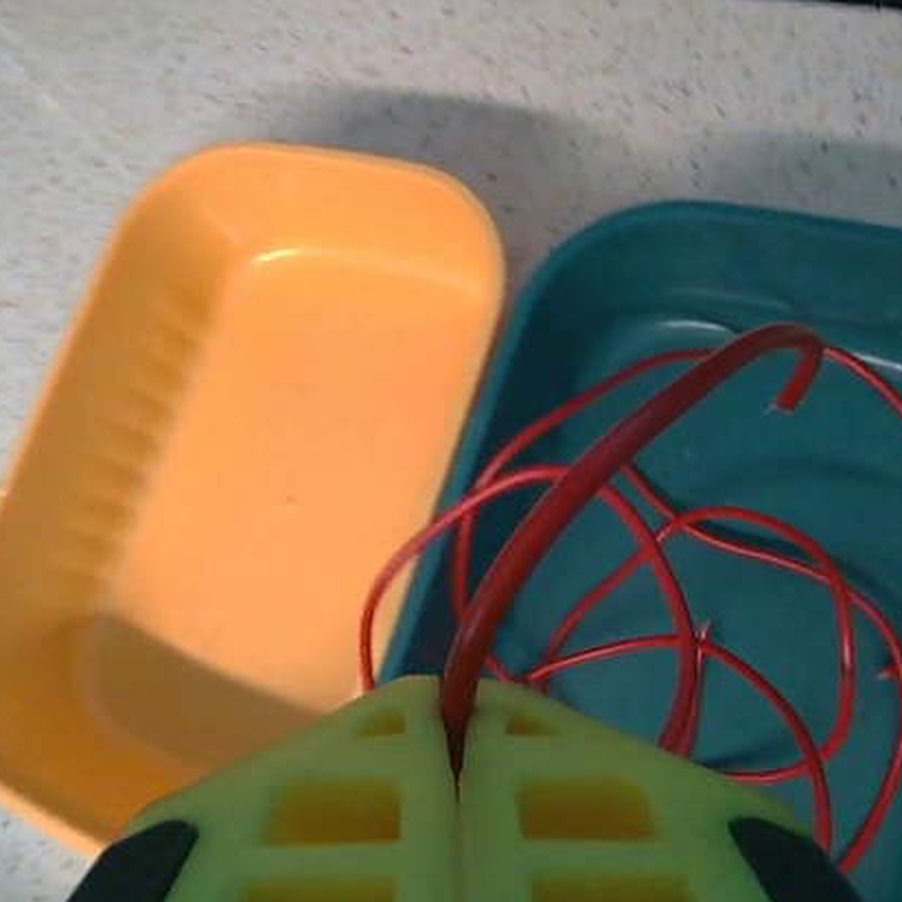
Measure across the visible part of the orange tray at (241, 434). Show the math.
True size ≈ 24.3 cm
Edge pixels: (68, 842), (367, 158)
Size in the image = sqrt((367 - 68)^2 + (842 - 158)^2) = 746 px
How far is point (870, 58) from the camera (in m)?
0.329
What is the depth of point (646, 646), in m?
0.283
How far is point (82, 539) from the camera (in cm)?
34.2
